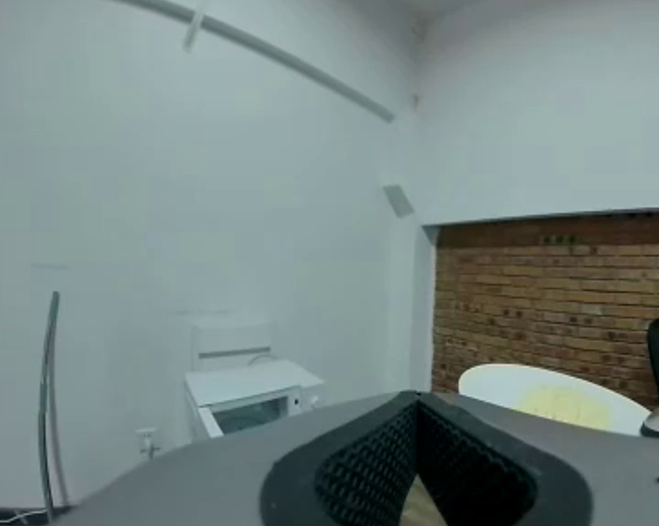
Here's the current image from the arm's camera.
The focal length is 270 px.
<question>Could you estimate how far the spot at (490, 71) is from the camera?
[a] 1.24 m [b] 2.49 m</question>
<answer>[a] 1.24 m</answer>
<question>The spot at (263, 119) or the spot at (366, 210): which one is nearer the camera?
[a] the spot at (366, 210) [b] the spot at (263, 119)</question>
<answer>[b] the spot at (263, 119)</answer>
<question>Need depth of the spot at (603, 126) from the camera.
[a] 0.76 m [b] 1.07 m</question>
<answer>[a] 0.76 m</answer>
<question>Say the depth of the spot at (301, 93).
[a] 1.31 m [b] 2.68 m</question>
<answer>[a] 1.31 m</answer>
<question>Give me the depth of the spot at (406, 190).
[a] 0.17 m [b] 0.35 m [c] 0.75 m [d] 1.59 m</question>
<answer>[d] 1.59 m</answer>
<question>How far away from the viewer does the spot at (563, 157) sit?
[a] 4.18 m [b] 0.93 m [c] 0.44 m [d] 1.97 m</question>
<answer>[b] 0.93 m</answer>
